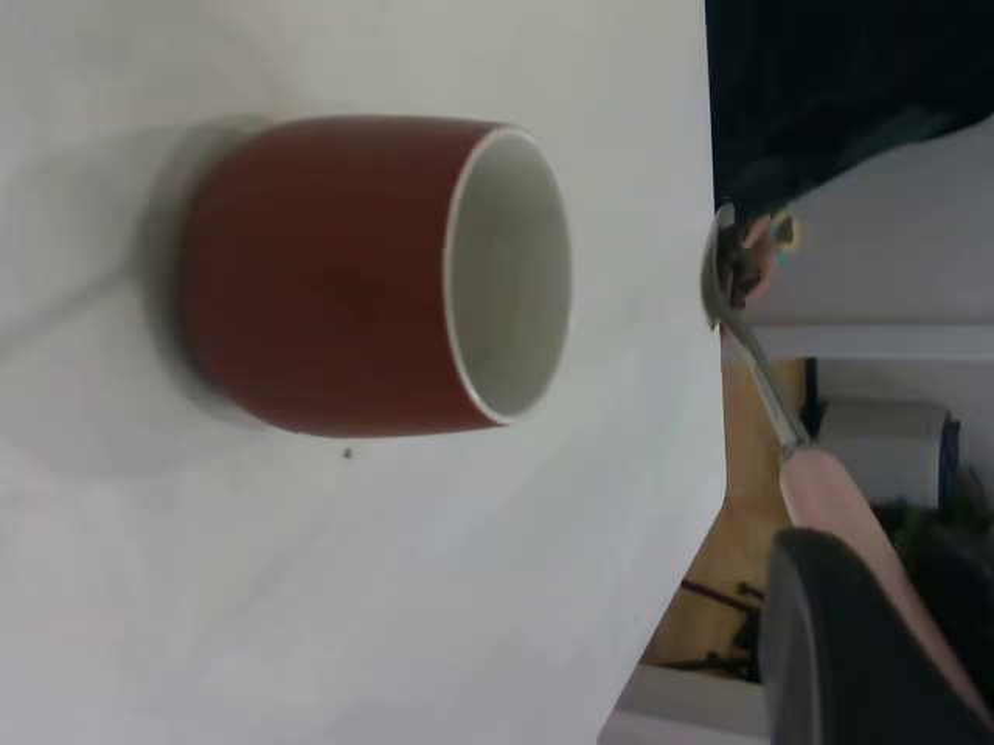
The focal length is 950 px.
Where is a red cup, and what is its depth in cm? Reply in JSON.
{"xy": [375, 267], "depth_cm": 22.7}
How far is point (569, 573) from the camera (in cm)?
53.6
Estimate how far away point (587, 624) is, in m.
0.564
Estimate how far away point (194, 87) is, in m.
0.281
